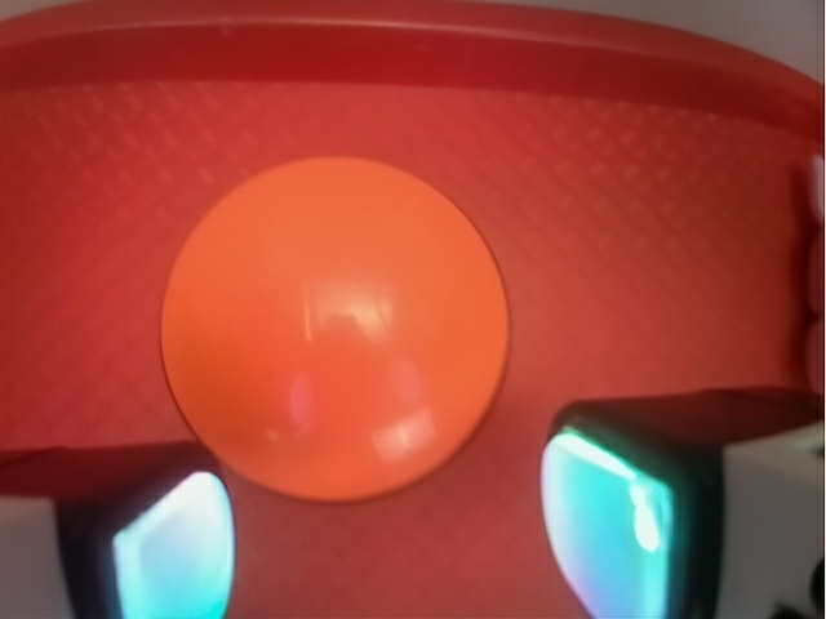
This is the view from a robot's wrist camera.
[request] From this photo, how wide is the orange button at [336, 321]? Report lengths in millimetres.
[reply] I'd estimate 70 millimetres.
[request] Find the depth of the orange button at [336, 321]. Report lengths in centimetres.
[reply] 8.5 centimetres or so.
